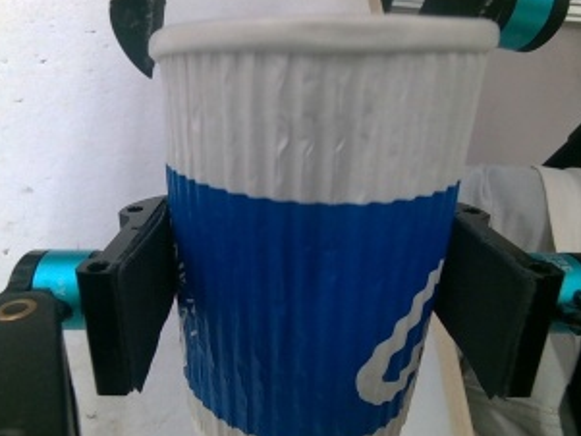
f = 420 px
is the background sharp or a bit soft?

a bit soft

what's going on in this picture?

a robot gripper with black pads and teal parts is holding a ribbed paper cup up close to the camera.

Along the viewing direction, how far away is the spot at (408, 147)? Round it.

It's roughly 7 centimeters from the lens.

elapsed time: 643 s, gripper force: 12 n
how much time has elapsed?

643 s

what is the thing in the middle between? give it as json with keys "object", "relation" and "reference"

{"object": "paper cup", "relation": "between", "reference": "black gripper pads"}

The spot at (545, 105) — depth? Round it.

I'd say 108 centimeters.

